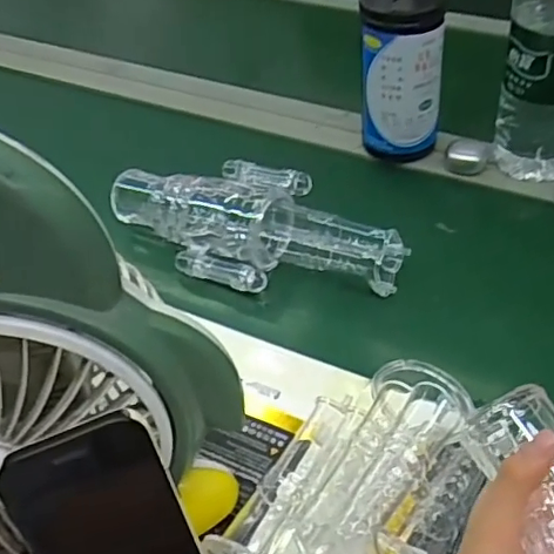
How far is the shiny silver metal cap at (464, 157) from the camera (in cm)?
73.2
